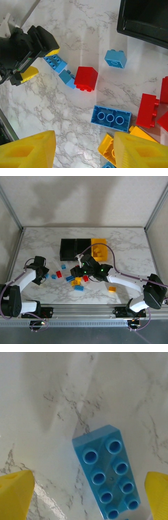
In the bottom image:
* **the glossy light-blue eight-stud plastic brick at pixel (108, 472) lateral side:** Right
